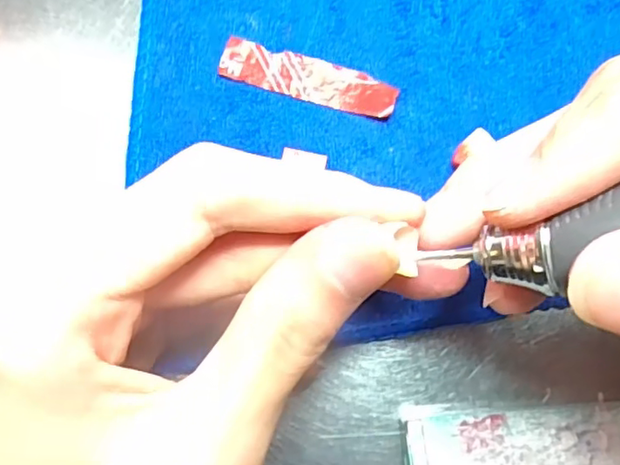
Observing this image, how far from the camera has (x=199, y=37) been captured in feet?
0.667

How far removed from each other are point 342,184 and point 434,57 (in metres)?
0.092

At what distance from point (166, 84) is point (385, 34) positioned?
7.4cm

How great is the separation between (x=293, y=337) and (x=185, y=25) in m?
0.128

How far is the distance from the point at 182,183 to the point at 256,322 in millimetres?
33

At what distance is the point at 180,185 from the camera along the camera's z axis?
0.117m

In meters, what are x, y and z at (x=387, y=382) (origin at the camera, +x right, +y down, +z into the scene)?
(0.024, 0.046, 0.183)

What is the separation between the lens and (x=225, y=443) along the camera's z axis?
118 mm

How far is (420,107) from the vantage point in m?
0.193

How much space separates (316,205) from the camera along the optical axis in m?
0.122

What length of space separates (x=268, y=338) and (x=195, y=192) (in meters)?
0.033

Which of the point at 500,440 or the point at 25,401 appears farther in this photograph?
the point at 500,440

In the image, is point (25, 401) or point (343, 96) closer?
point (25, 401)

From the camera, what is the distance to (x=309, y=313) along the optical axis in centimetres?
12.3

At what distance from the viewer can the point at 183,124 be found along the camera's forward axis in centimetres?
19.8

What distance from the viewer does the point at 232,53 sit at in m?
0.200

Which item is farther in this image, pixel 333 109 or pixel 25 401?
pixel 333 109

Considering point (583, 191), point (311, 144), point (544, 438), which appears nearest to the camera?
point (583, 191)

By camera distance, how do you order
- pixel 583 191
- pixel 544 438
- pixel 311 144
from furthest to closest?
pixel 311 144 > pixel 544 438 > pixel 583 191

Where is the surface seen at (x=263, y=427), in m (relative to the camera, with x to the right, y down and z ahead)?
(-0.010, 0.040, 0.124)

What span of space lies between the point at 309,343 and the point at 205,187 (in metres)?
0.039

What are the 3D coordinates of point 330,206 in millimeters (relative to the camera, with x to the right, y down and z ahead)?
(4, -5, 123)

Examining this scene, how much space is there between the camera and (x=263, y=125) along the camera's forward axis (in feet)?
0.646
